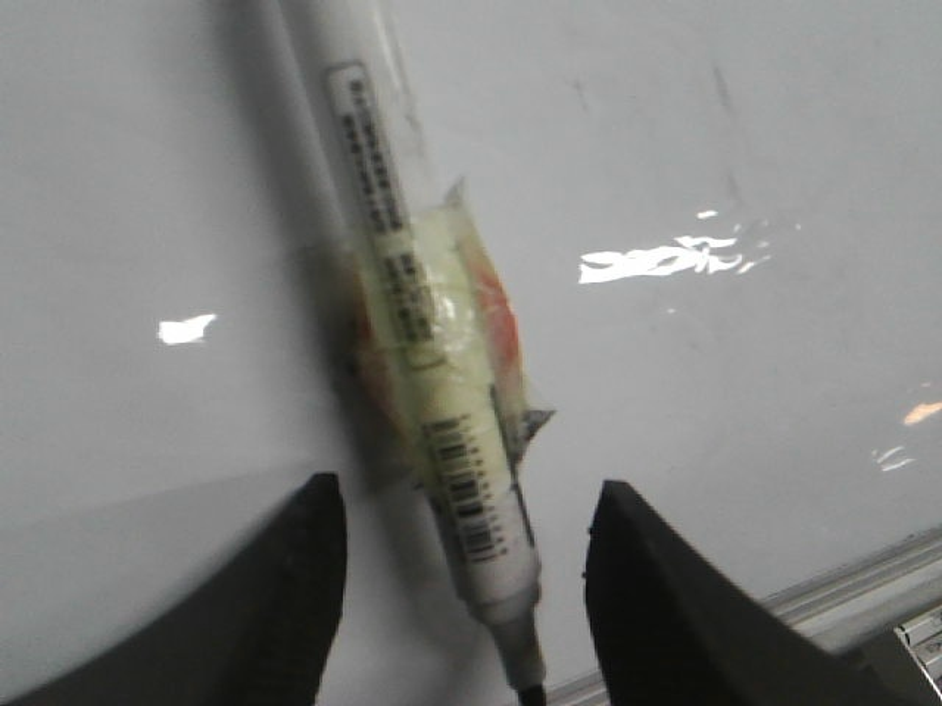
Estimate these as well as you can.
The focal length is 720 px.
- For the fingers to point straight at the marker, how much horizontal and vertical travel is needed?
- 7 mm left and 36 mm up, then it's aligned.
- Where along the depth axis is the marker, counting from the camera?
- The depth is 109 mm.
